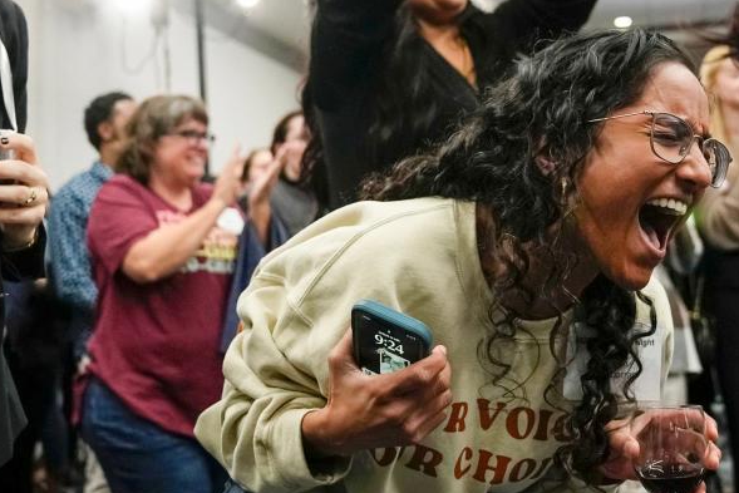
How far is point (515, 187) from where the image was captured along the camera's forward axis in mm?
1198

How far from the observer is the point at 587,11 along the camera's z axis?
202 centimetres

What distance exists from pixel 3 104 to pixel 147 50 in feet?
23.0

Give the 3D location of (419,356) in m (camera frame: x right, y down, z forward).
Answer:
(0.05, 0.10, 1.00)

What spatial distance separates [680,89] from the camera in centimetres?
117

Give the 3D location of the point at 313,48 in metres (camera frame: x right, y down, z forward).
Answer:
(-0.09, -0.31, 1.72)

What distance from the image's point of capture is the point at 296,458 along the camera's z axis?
1.08m

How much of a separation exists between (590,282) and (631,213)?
13 centimetres

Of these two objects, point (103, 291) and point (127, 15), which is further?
point (127, 15)

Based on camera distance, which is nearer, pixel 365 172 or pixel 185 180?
pixel 365 172

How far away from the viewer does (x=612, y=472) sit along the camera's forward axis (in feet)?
4.08

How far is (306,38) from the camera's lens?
1.90 metres

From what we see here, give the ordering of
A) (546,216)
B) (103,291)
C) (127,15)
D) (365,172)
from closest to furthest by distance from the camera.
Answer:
(546,216)
(365,172)
(103,291)
(127,15)

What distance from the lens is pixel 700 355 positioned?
410 centimetres

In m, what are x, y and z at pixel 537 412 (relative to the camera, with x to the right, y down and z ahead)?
(0.19, 0.18, 1.24)

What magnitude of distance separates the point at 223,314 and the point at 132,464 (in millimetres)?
481

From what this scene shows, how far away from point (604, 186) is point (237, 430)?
0.47m

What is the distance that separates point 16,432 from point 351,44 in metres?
0.73

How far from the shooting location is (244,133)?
419 inches

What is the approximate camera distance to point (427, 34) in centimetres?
189

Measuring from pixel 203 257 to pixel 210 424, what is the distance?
170 cm

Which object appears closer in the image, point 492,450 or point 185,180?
point 492,450

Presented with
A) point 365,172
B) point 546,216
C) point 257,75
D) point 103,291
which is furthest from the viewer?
point 257,75
